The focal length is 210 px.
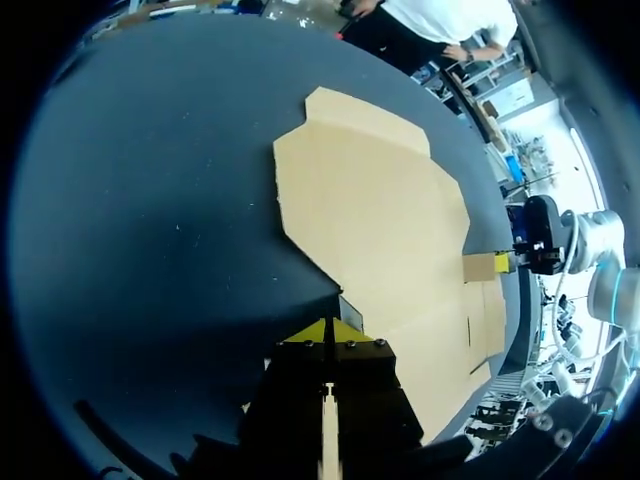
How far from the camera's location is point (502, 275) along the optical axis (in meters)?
0.357

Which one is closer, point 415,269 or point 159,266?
point 159,266

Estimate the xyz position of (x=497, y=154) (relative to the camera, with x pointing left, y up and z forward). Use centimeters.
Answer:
(-114.6, 63.1, 98.3)

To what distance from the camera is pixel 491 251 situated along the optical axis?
0.323 meters

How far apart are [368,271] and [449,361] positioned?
0.168 m

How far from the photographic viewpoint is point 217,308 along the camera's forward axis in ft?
0.323

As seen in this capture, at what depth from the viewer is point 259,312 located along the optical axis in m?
0.110

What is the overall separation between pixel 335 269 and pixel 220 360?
0.092 m

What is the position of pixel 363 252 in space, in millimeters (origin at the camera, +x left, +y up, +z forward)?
(-25, -4, 154)

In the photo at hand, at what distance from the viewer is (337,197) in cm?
15.2

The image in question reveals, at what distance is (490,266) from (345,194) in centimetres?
20.2

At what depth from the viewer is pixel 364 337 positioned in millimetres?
87

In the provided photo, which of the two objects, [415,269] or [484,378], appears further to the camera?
[484,378]

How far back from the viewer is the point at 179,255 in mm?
93

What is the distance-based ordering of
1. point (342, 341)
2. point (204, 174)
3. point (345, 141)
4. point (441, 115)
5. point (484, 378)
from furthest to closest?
point (441, 115), point (484, 378), point (345, 141), point (204, 174), point (342, 341)

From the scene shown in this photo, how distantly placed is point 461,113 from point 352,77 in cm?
362.5

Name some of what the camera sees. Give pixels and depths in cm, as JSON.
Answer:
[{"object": "flat box", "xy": [381, 219], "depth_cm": 17.2}]

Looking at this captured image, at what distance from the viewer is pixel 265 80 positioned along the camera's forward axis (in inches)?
5.64
